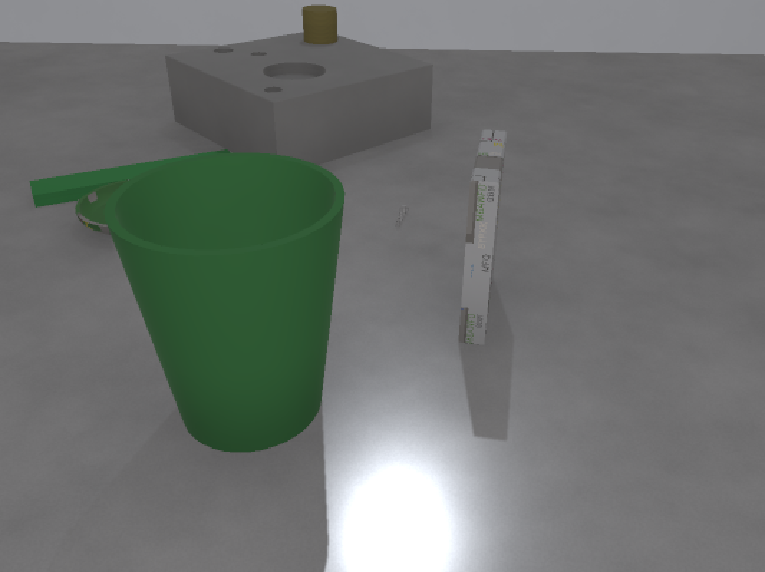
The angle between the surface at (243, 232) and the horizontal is 82 deg.
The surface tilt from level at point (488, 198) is 89 deg.
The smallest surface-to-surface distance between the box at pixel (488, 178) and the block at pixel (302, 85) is 16 cm.
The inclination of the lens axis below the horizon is 33 deg.
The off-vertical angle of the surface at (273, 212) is 8 deg.
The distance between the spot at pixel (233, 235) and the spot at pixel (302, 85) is 21 cm.
